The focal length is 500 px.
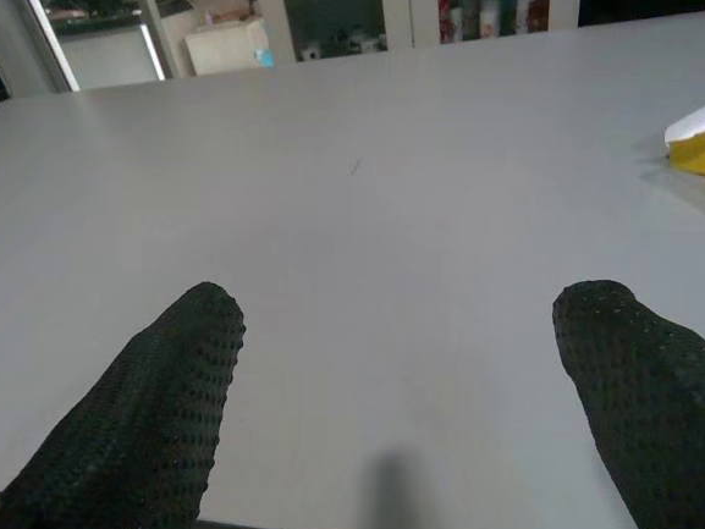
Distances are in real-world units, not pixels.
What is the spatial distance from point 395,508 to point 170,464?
0.103 metres

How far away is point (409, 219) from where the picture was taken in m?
0.291

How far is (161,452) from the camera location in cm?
6.4

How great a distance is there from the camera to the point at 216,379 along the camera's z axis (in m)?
0.087

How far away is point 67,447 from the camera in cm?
5.9

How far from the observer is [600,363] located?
3.23 inches

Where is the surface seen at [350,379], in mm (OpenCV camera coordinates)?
(-1, 45, 195)

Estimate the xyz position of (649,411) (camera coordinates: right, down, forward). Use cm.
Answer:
(4.2, 2.1, 6.9)

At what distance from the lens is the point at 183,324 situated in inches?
3.20

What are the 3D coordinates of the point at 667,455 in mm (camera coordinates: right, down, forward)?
(42, 25, 65)

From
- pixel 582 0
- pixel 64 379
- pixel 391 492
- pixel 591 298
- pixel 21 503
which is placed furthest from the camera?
pixel 582 0

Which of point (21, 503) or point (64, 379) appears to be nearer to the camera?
point (21, 503)

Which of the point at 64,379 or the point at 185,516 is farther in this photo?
the point at 64,379

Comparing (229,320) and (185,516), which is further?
(229,320)

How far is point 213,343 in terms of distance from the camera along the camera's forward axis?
0.086 meters

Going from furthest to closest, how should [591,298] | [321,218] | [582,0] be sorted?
[582,0]
[321,218]
[591,298]

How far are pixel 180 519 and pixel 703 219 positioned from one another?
0.274 m

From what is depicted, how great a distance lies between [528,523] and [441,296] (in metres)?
0.108

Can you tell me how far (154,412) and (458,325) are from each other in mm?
163

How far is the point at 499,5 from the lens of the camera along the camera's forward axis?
107.4cm

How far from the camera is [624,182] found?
0.286m

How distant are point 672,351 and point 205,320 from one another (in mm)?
71

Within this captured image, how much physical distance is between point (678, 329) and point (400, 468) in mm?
109
